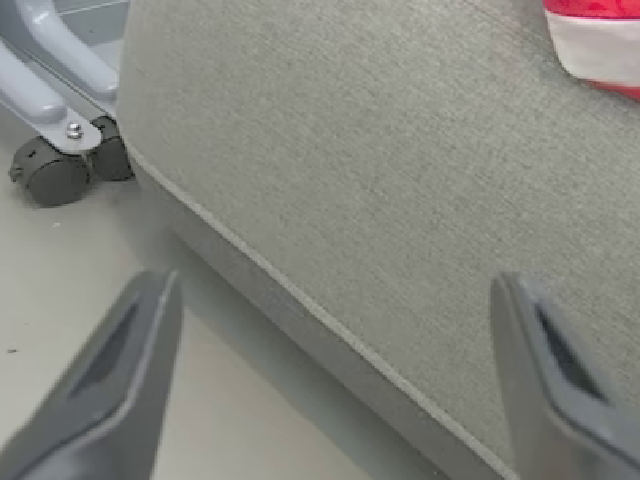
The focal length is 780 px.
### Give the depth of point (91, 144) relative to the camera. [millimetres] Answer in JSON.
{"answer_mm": 648}

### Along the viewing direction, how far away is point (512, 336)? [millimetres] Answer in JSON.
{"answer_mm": 100}

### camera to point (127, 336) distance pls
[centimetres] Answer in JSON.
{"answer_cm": 9.3}

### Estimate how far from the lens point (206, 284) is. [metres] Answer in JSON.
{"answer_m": 0.641}

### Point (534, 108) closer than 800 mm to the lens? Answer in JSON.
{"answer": true}

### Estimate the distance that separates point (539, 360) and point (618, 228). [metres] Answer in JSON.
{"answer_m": 0.286}

